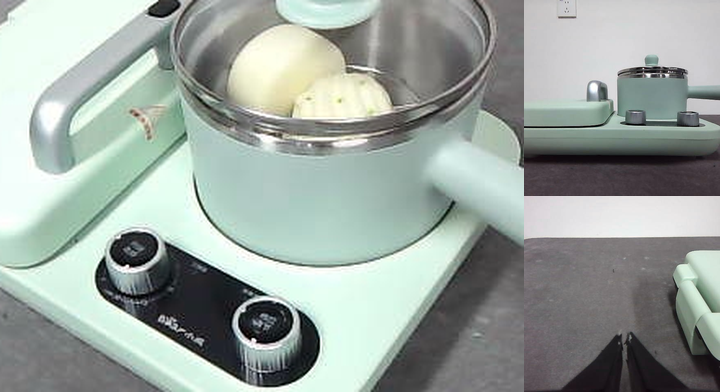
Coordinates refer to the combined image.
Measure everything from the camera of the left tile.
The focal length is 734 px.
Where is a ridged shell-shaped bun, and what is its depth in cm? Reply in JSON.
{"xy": [342, 99], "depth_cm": 37.0}
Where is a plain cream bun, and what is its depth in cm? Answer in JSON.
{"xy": [284, 68], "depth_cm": 38.9}
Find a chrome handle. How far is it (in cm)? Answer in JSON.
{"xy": [81, 93], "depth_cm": 40.6}
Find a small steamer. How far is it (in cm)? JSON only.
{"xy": [338, 181], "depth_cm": 34.2}
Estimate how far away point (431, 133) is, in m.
0.34
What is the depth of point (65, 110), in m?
0.40
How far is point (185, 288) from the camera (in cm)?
39.4
